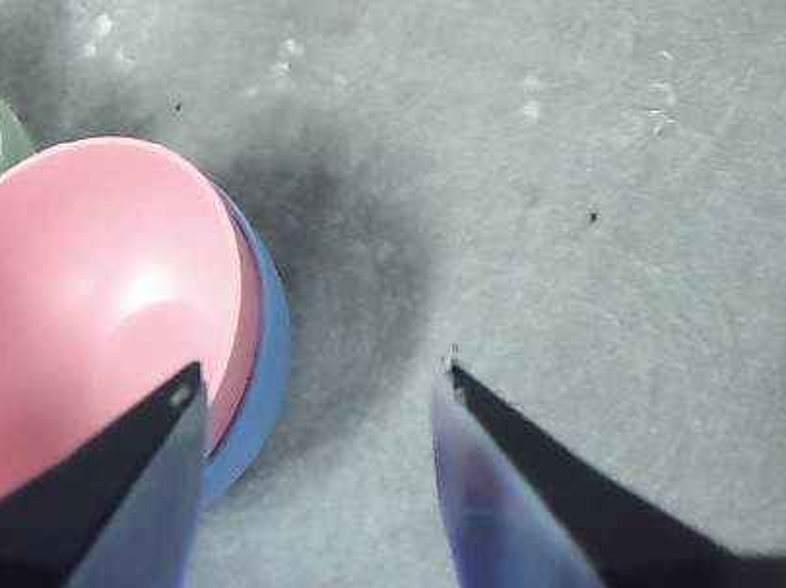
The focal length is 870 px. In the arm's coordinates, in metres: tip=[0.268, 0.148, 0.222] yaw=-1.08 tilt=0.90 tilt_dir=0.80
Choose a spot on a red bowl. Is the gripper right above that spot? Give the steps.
Red bowl: at (55, 315)
Where the gripper would land: (527, 548)
Gap right in the picture ≈ -0.189 m
Gap up in the picture ≈ 0.098 m
Picture right, in the arm's axes = (cos(yaw), sin(yaw)) = (cos(-1.08), sin(-1.08)) = (0.471, -0.882)
Picture up, in the arm's axes = (-sin(yaw), cos(yaw)) = (0.882, 0.471)
Move = gap right * picture right + gap up * picture up = -0.189 * (0.471, -0.882) + 0.098 * (0.882, 0.471) = (-0.003, 0.213) m
Target = tip + move = (0.268, 0.148) + (-0.003, 0.213) = (0.265, 0.361) m
Distance to move = sqrt((-0.003)^2 + 0.213^2) = 0.213 m
Lined up (within 0.02 m)? 0.213 >= 0.02, so no
